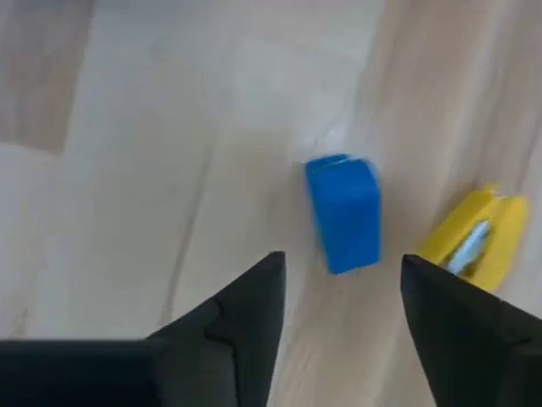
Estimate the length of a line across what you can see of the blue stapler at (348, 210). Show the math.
Real size ≈ 2.2 cm
Opposite edges: (315, 219), (381, 202)
Size in the image = √((381 − 315)² + (219 − 202)²) = 68 px
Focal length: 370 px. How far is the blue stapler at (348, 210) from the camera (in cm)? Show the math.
Depth = focal length × real size / size in the image = 370 × 2.2 / 68 = 12.0 cm
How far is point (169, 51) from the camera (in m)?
0.120
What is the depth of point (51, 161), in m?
0.118
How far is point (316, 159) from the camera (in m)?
0.134
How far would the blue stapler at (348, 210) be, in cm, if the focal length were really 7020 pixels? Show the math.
Depth = focal length × real size / size in the image = 7020 × 2.2 / 68 = 227.1 cm
